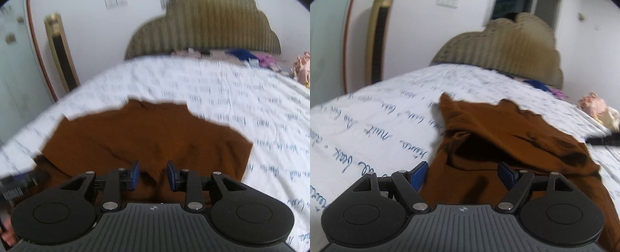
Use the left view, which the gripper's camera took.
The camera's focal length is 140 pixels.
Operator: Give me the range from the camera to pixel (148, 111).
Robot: Somewhere near 36.3 centimetres.
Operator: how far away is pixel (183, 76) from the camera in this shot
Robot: Depth: 50.5 centimetres.
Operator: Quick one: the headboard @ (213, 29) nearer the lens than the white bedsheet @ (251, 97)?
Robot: Nope
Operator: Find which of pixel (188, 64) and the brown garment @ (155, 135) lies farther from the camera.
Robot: Probably pixel (188, 64).
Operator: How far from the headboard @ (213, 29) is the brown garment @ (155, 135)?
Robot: Around 132.0 centimetres, point to point.
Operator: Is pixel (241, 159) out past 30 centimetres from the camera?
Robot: Nope
